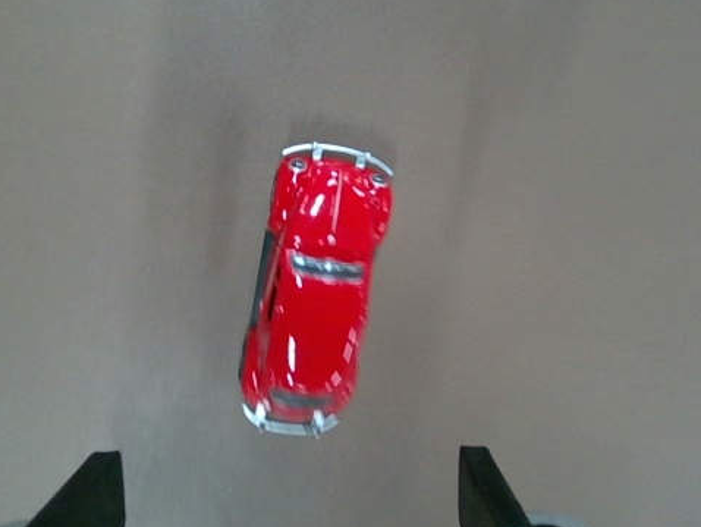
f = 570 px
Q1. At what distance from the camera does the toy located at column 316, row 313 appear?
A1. 199 millimetres

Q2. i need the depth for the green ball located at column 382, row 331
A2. green ball not visible

